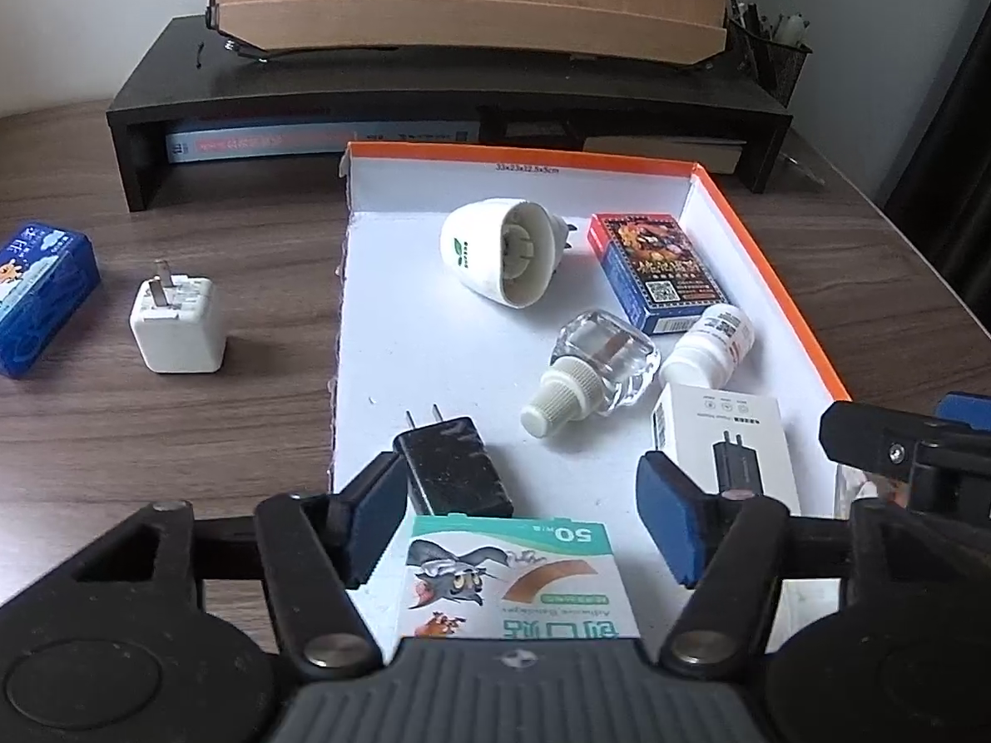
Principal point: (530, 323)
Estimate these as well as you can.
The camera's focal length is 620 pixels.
**Along the camera axes (x right, y down, z forward), how far is the black monitor riser from the camera in each direction? Give signed values in centimeters.**
(-5.1, -15.5, 37.2)

**position of the small white pill bottle wrt camera, x right, y down, z forward, units centimeters?**
(9.4, 1.0, 29.4)

**Camera-frame coordinates of the black charger plug (x right, y down, z forward), in centimeters?**
(-2.6, 5.6, 23.6)

**xyz of the white plug-in vaporizer relative to the camera, in centimeters, axes x right, y down, z forward.**
(-1.0, -3.2, 29.4)

